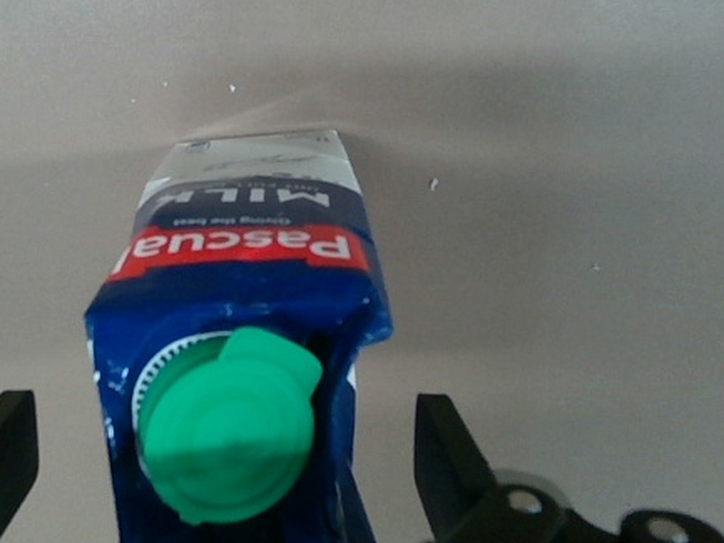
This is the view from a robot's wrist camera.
I'm trying to tell which is farther from the camera, the green cap or the carton.
the carton

I'm wondering whether the green cap is less wide than 5 cm. Reply YES or NO.
YES

The carton @ (253, 239) is how far from the green cap @ (229, 421)?
4.1 cm

